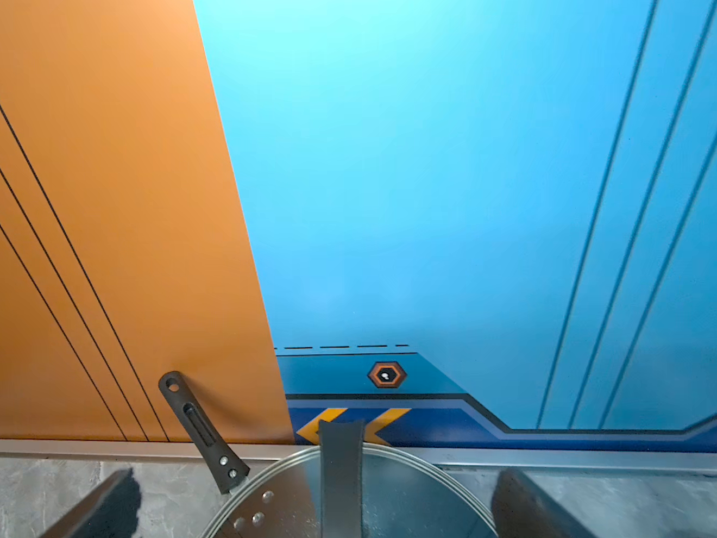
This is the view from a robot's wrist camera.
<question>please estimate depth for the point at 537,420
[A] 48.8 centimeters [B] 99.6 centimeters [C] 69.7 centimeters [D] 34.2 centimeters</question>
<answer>A</answer>
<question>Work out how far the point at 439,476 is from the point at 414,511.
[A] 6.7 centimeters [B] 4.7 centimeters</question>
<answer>B</answer>
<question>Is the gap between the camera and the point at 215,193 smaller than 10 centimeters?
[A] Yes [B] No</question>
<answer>B</answer>
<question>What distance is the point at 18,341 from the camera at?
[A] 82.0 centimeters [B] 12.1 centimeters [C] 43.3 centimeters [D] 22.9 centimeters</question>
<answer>C</answer>
